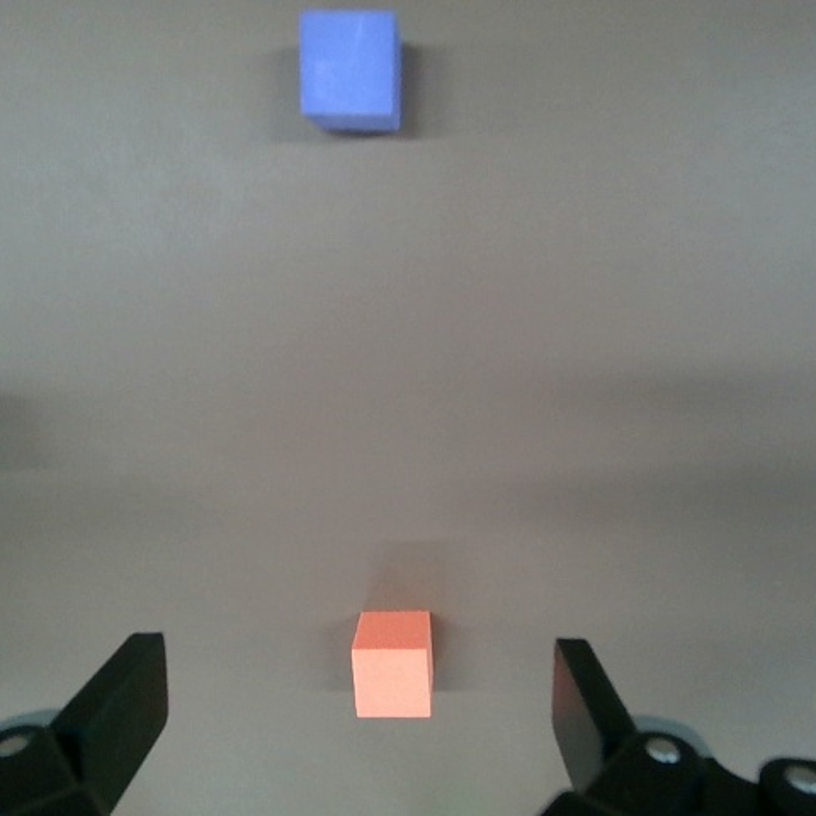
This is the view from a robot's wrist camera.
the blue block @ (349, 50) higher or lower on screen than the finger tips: higher
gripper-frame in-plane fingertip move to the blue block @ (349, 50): 0.024 m left, 0.254 m up
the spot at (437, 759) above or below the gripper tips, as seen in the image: below
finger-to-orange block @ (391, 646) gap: 0.381 m
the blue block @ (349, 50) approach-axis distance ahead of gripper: 0.274 m
